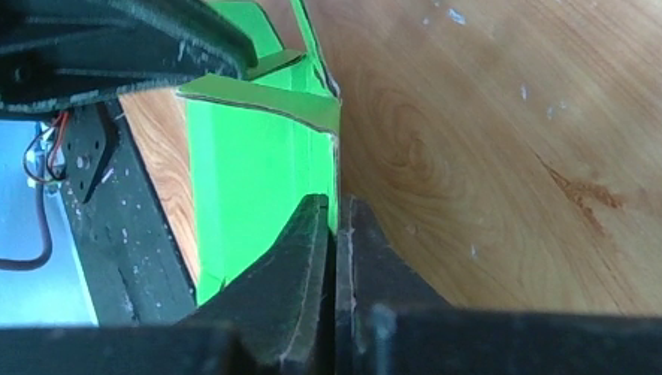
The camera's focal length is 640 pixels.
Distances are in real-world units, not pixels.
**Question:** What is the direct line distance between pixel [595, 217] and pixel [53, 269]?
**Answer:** My estimate is 46.6 cm.

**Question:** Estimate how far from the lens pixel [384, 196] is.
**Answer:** Around 24.2 cm.

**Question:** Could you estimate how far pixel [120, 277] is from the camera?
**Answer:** Approximately 41.8 cm.

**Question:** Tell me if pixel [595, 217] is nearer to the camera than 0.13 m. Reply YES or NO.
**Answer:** NO

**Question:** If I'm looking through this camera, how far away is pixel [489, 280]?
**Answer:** 20.7 cm, roughly.

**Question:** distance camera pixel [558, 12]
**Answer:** 18.4 cm from the camera.

